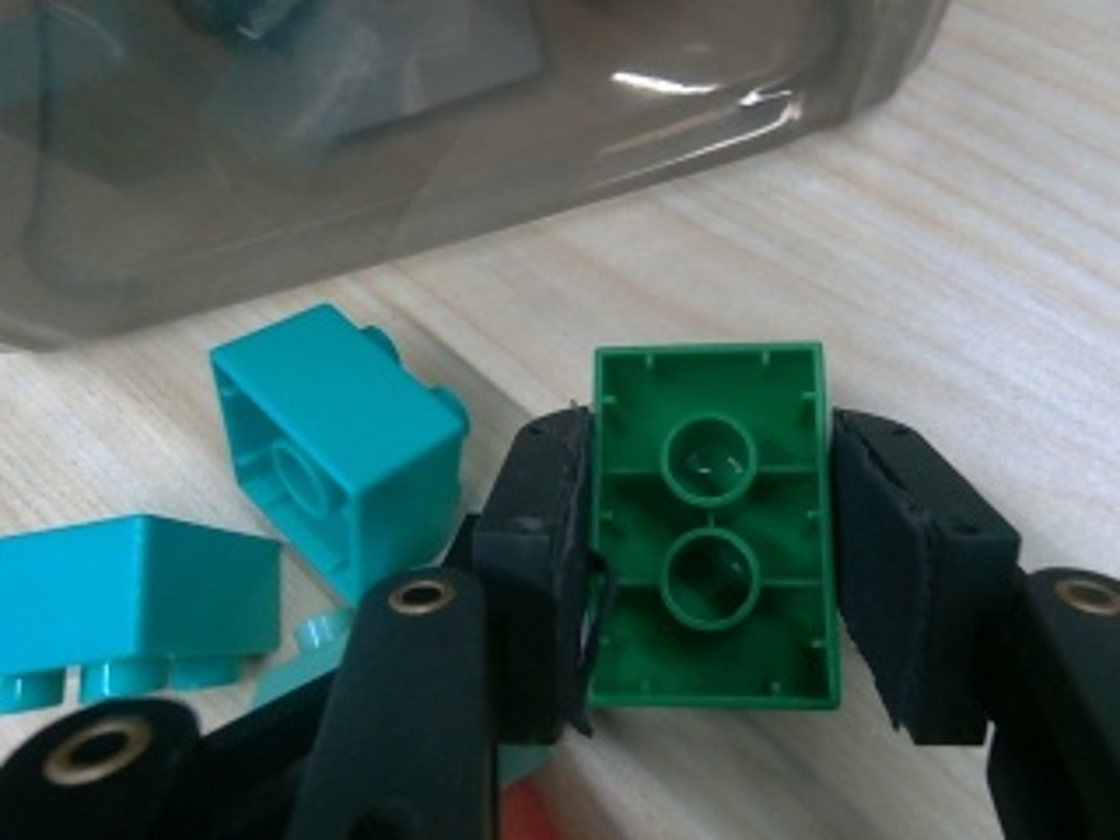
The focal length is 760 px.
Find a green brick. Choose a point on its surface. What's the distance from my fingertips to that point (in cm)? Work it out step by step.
Where the fingertips would meet: pixel (706, 464), depth ≈ 11.2 cm
Green brick: pixel (712, 519), depth ≈ 9.3 cm
Ahead = object depth - fingertip depth = 9.3 - 11.2 = -1.9 cm
Right of the fingertips ≈ -0.1 cm
Down from the fingertips ≈ 0.6 cm
Distance = √(ahead² + right² + down²) = √((-1.9)² + (-0.1)² + 0.6²) = 2.0 cm
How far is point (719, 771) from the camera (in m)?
0.113
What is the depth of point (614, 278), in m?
0.139
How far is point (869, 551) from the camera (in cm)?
8.4
